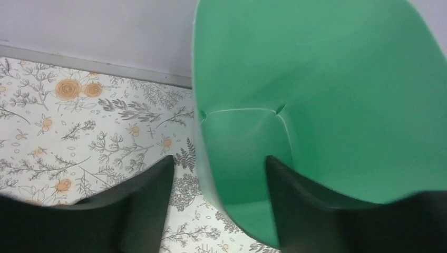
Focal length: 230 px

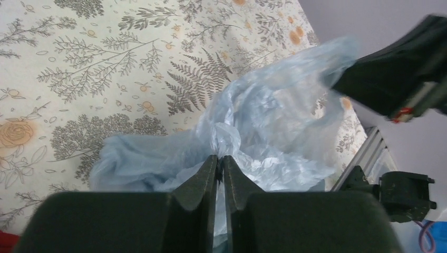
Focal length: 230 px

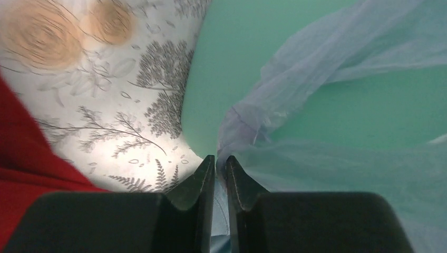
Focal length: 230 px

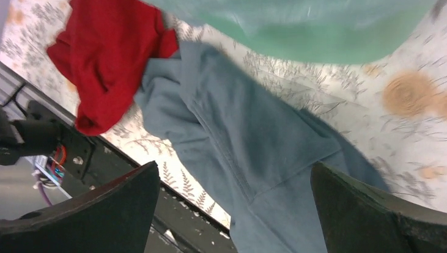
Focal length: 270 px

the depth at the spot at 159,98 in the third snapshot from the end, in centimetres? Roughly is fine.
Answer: Approx. 33 centimetres
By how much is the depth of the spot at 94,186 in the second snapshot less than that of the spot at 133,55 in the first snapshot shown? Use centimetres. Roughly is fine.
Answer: 14 centimetres
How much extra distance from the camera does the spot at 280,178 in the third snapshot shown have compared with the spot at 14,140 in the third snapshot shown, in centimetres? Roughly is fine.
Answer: Approx. 4 centimetres
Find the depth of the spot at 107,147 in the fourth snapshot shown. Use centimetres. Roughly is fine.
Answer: Approx. 44 centimetres
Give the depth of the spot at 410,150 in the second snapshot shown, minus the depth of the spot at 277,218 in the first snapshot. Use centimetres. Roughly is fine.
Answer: 56 centimetres
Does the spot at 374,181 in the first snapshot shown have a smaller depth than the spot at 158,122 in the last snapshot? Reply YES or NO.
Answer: YES
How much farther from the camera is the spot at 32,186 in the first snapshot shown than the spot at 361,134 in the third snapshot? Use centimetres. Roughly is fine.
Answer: 19 centimetres
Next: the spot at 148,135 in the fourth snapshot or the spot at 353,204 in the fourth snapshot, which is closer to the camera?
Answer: The spot at 353,204 in the fourth snapshot
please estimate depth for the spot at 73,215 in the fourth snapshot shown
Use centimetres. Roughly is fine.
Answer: Approx. 8 centimetres
